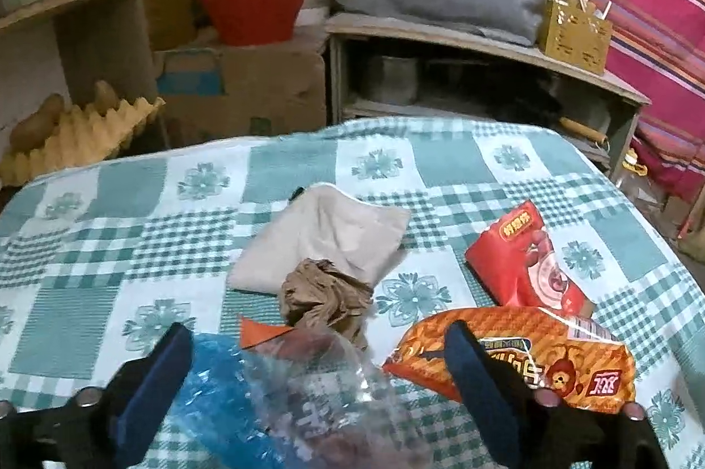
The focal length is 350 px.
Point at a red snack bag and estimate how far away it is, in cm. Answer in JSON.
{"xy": [524, 264], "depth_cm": 18.5}
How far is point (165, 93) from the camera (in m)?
0.630
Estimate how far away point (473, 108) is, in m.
0.767
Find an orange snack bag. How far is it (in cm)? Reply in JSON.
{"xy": [544, 366], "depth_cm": 14.8}
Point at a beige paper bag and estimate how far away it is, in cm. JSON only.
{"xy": [328, 235], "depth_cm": 21.5}
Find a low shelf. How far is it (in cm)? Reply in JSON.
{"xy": [487, 43], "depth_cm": 55.9}
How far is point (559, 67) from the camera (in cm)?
51.7
